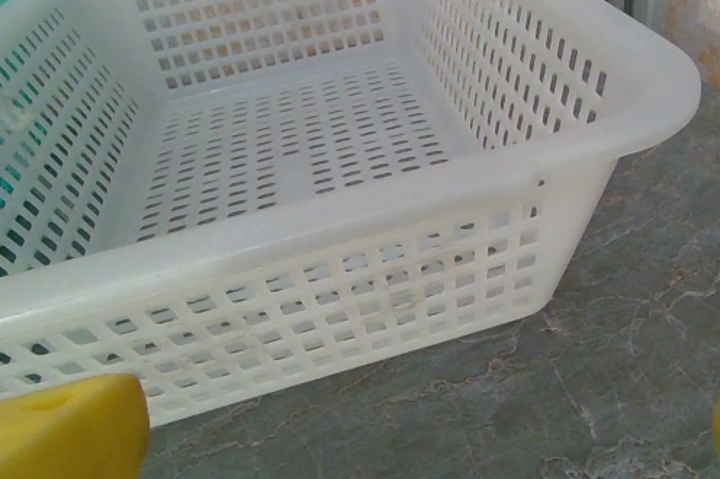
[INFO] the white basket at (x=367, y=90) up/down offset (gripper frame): down by 0.039 m
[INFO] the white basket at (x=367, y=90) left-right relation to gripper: left
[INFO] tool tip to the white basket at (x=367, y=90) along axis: 0.314 m
